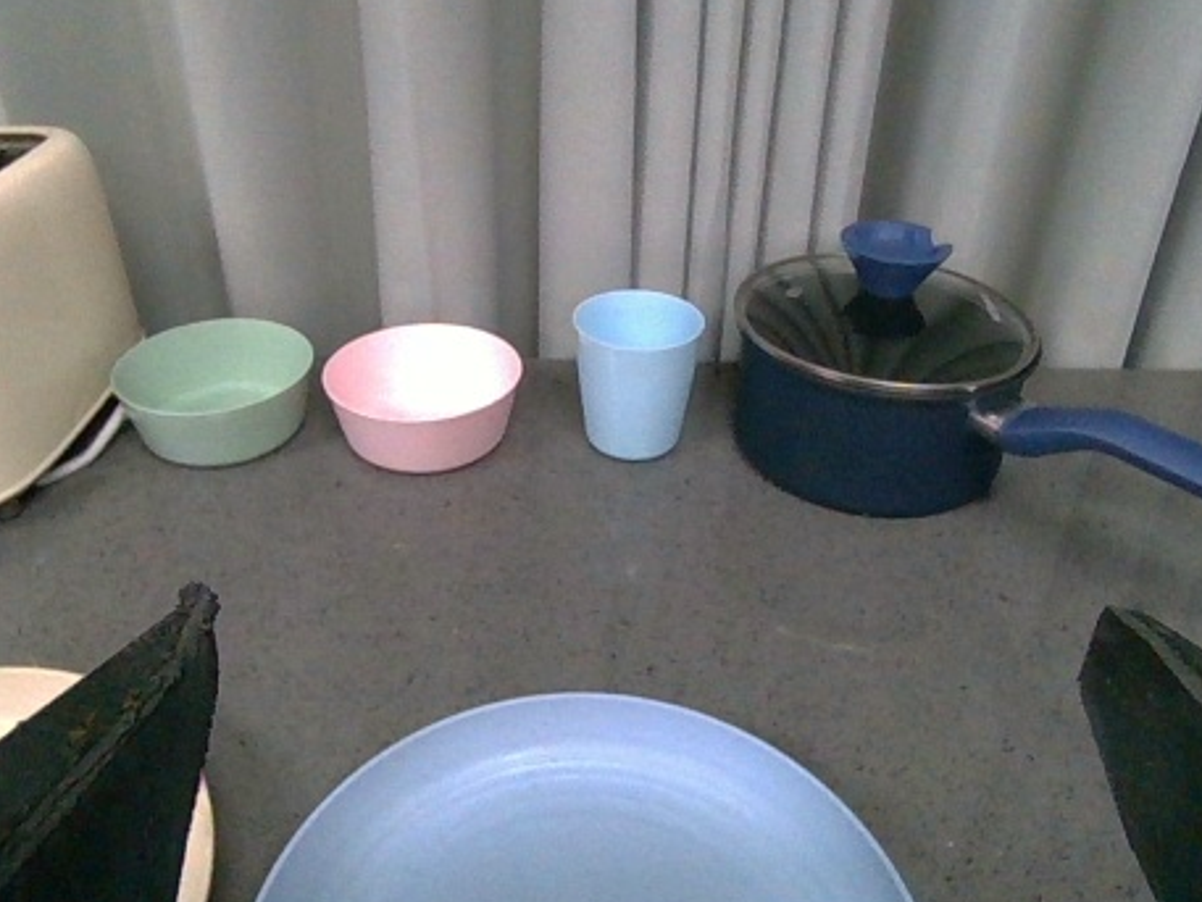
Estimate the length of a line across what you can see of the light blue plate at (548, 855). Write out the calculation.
Real size: about 20.9 cm
Edge pixels: (280, 857), (885, 857)
Size in the image = 885 - 280 = 605 px
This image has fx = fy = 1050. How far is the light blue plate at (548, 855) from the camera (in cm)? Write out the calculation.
Distance = focal length * real size / size in the image = 1050 * 20.9 / 605 = 36.3 cm
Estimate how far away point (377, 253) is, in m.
0.691
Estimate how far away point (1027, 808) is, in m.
0.413
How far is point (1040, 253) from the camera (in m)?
0.710
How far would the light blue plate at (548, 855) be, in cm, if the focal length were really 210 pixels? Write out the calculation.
Distance = focal length * real size / size in the image = 210 * 20.9 / 605 = 7.3 cm
